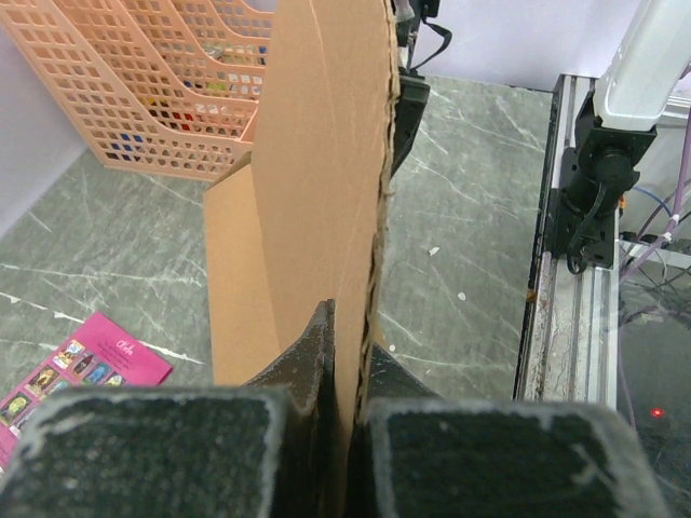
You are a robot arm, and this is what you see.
(1) How far back from the lens is pixel column 632, row 316?
Solution: 19.4 in
(2) Quick check: how far is pixel column 75, row 213 from pixel column 612, row 356?
Solution: 28.5 in
(3) In this picture, how far from the camera is pixel column 612, row 356?
Solution: 17.8 in
